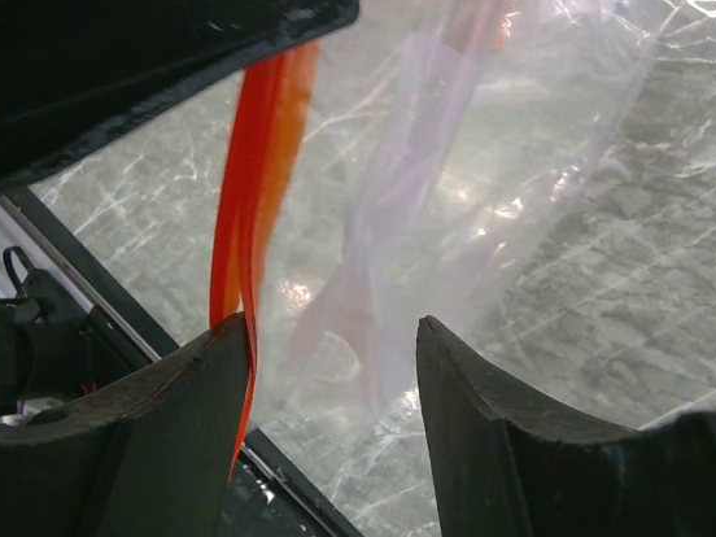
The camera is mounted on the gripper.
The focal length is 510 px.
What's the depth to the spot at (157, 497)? Close to 3.2 inches.
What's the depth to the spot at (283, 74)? Close to 4.2 inches.
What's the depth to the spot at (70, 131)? Close to 3.1 inches.
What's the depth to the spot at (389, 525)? Close to 13.3 inches.
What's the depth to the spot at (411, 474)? Close to 13.3 inches.
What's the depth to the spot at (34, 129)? Close to 3.0 inches.
